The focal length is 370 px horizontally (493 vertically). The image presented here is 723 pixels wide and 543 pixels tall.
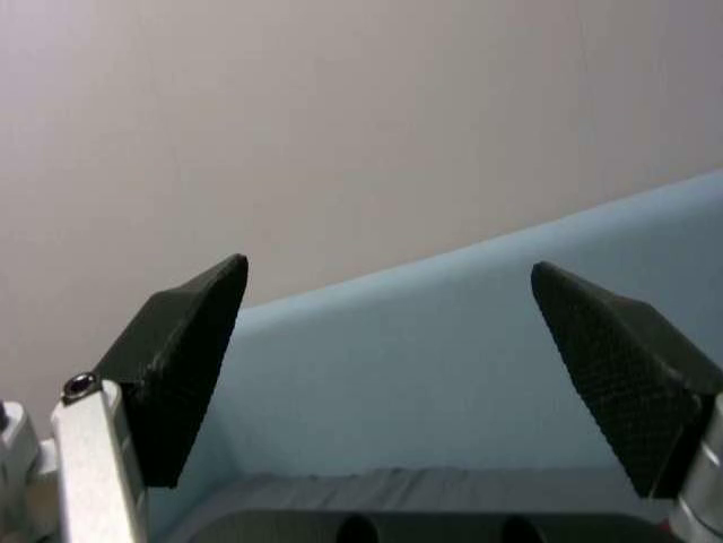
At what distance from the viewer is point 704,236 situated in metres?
0.638

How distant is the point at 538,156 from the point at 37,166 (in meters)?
1.715

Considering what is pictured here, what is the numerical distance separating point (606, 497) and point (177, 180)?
125.1 cm

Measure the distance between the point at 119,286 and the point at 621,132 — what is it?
5.151 ft

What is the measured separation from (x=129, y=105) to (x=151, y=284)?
1.474 ft

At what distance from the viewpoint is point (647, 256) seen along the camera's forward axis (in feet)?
2.206

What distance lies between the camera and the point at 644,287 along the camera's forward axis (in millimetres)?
677

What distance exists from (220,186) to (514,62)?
841 mm

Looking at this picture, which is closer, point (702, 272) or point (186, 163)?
point (702, 272)

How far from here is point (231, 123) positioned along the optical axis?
1.071 m

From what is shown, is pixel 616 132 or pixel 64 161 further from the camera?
pixel 64 161

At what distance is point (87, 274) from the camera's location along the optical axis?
4.560 feet

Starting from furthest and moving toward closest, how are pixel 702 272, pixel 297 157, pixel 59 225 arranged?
pixel 59 225 > pixel 297 157 > pixel 702 272

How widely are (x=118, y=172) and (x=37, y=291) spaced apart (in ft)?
2.120

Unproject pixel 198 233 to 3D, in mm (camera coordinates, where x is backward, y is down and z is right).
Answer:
(-1181, -102, -517)

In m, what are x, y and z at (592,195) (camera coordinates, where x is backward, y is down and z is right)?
(-0.799, -0.133, 0.513)

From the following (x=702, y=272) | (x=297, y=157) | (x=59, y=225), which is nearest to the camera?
(x=702, y=272)

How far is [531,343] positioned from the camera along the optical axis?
2.479ft

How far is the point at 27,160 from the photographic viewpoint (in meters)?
1.389

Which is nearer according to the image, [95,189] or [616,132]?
[616,132]

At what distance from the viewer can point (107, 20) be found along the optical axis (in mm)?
1155

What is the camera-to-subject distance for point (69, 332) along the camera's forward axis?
148.7 cm

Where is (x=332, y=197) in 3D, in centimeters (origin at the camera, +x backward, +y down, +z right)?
(-100.2, -16.0, -7.0)
